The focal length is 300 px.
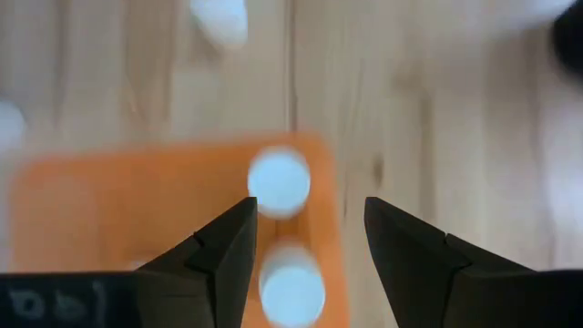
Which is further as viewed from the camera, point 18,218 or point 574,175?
point 574,175

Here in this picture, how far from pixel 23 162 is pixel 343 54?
0.904 ft

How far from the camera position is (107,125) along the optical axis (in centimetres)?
23.9

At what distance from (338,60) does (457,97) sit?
110 mm

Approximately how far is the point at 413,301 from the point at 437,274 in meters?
0.015

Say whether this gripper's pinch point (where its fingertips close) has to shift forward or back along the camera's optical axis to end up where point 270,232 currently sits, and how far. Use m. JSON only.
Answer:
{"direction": "forward", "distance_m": 0.129}

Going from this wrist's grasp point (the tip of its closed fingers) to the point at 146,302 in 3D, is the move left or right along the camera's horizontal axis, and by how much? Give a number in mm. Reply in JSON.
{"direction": "left", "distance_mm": 29}

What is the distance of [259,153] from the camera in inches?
9.62

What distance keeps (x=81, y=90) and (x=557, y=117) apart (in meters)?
0.410

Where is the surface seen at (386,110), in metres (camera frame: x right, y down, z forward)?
(0.083, -0.045, 0.254)

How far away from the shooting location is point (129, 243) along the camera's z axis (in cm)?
23.1

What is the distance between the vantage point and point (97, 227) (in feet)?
0.759

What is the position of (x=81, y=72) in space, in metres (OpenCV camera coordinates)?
(-0.171, -0.075, 0.242)

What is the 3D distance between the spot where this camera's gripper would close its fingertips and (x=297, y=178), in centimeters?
6.6

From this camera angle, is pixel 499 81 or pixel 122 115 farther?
pixel 499 81

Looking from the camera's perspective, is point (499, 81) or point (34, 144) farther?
point (499, 81)

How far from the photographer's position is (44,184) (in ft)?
0.762

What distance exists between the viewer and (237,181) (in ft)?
0.790

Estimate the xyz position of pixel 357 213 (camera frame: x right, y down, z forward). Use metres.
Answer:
(0.056, 0.041, 0.244)

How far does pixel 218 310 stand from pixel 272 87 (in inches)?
8.24

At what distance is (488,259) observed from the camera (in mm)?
62

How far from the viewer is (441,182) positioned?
0.250 meters

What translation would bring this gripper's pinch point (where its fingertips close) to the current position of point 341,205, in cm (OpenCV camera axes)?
(3.2, 1.6, 13.5)

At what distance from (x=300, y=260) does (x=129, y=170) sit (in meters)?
0.155

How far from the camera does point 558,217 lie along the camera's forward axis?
0.253 m
